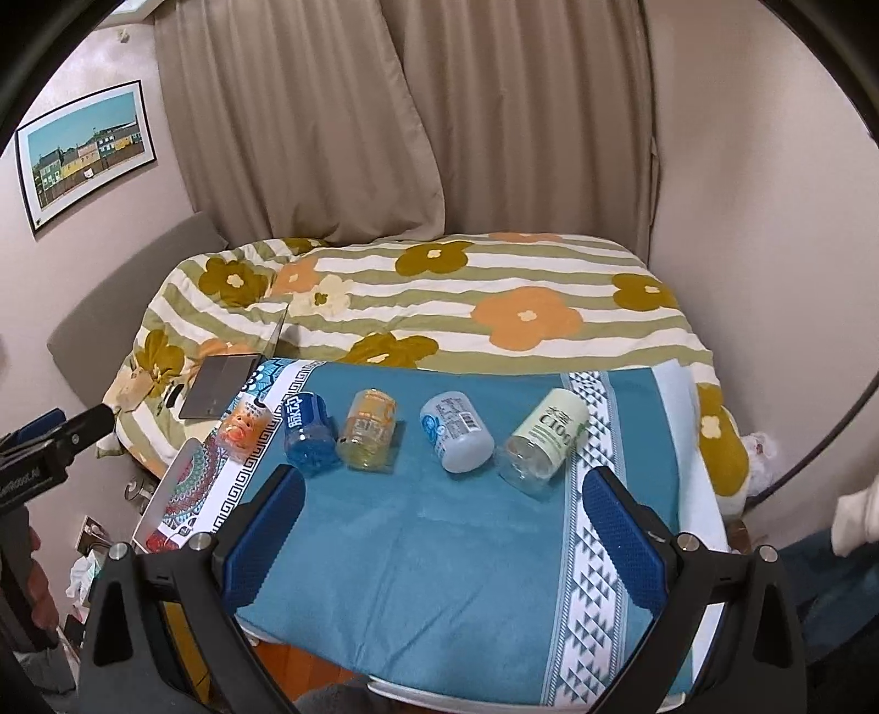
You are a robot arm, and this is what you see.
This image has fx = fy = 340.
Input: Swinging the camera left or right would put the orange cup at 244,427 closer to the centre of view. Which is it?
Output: left
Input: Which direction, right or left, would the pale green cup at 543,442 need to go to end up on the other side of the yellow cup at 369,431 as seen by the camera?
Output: left
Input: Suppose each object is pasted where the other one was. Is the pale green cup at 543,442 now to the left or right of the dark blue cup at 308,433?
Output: left
